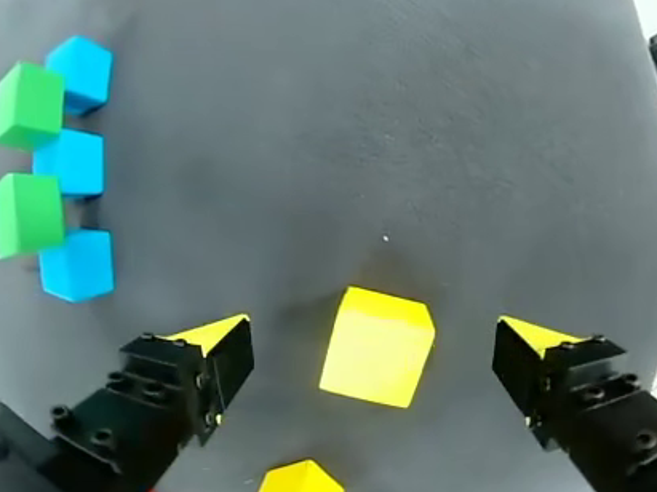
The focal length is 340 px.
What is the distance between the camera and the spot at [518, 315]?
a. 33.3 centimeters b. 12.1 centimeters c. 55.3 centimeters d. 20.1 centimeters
b
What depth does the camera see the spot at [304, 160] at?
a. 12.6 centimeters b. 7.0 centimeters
a
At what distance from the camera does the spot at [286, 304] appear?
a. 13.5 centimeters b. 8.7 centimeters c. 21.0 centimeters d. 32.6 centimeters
a
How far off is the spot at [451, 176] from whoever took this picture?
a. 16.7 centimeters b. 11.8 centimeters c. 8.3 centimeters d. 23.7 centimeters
b
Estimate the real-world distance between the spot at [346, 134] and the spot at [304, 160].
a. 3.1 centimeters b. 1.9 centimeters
b
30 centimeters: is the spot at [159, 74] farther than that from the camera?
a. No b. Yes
a
